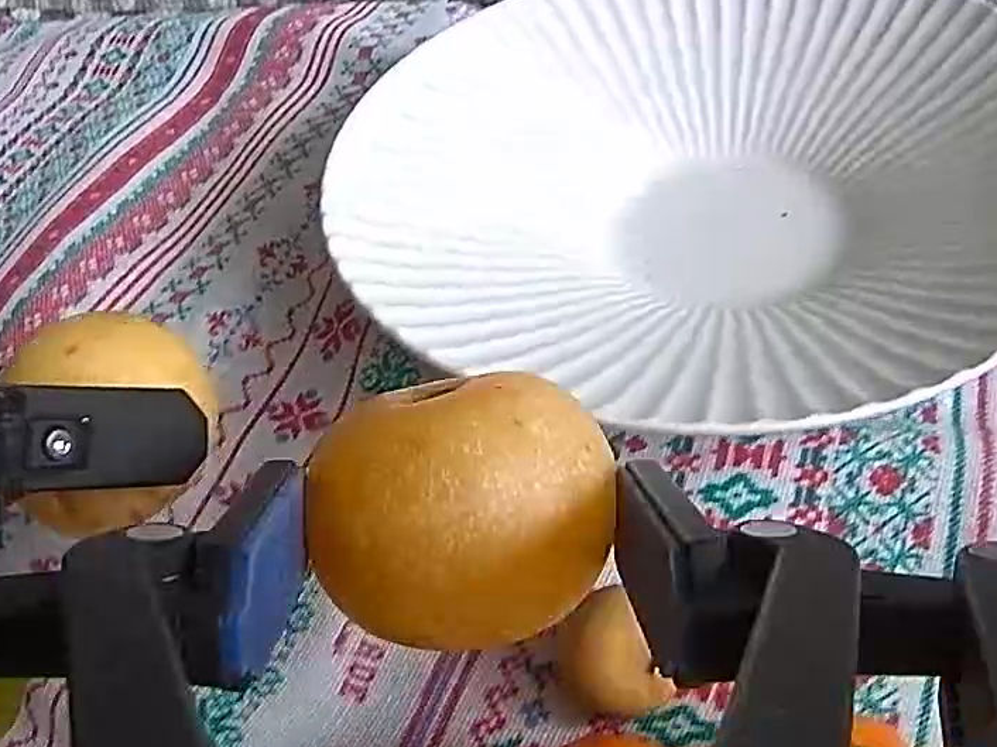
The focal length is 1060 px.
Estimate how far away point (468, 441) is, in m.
0.136
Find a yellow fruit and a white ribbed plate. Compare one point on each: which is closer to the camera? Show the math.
Yellow fruit: at (455, 503), depth ≈ 13.1 cm
White ribbed plate: at (746, 191), depth ≈ 29.9 cm
Comparison: 13.1 < 29.9
Closer: yellow fruit
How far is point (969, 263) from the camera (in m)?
0.231
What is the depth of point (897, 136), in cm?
28.6
